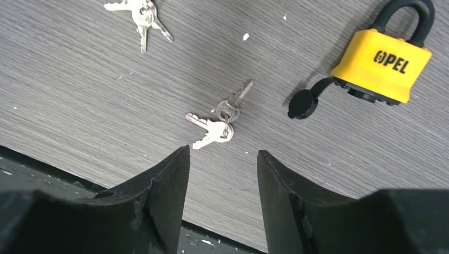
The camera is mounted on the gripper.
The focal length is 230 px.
> need to line the fingers up with the thin key blade at (x=236, y=98), which way, left or right?
right
> What side-to-side motion aligns the claw with the small silver key at (x=226, y=109)? Measure in meters.
0.004 m to the right
> What's the spacing between the jaw tips and the padlock at (x=379, y=68)? Measure in meters.
0.114 m
> how much further forward from the fingertips to the small silver key at (x=226, y=109)
Measure in meters.
0.049 m
> Forward gap along the tool axis between gripper tips and the thin key blade at (x=236, y=98)? Measure in meters.
0.053 m
